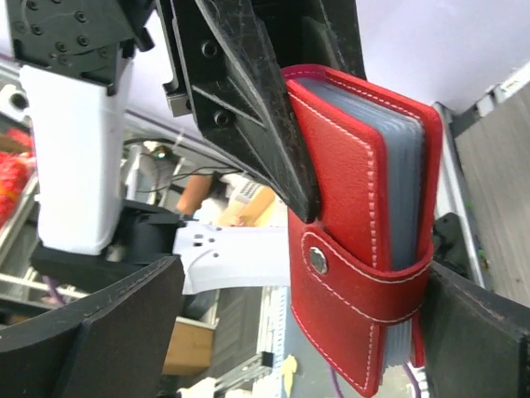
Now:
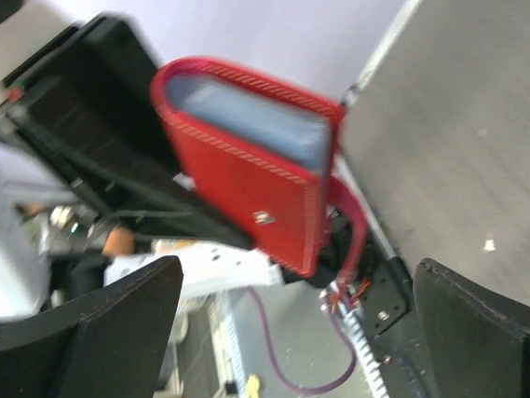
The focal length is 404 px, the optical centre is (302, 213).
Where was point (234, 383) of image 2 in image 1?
[271, 354]
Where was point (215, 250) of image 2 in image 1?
hidden
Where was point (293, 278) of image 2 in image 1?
hidden
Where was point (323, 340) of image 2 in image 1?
hidden
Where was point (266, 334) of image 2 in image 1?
hidden
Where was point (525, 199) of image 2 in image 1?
out of view
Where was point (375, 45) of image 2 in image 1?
out of view
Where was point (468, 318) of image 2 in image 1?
on the gripper
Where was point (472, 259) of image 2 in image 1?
out of view
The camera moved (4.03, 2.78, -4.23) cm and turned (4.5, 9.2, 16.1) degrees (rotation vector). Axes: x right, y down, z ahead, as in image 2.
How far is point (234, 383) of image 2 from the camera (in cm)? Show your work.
In image 1: (271, 354)
Lens distortion: small
Without the rotation = (271, 354) rotated by (-4.5, -9.2, -16.1) degrees = (251, 406)
Disparity in y = 406 - 383 = 23 px
Pixels from centre = 406 - 213 = 193 px
Depth = (focal length · move down - pixels from centre · move ahead) / disparity = (404 · 2.78 - 193 · (-4.23)) / 23 = (1123.12 - (-816.39)) / 23 = 1939.51 / 23 = 84.3 cm
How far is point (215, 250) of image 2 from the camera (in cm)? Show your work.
In image 1: hidden, so can't triangulate
Depth ≈ 45.9 cm
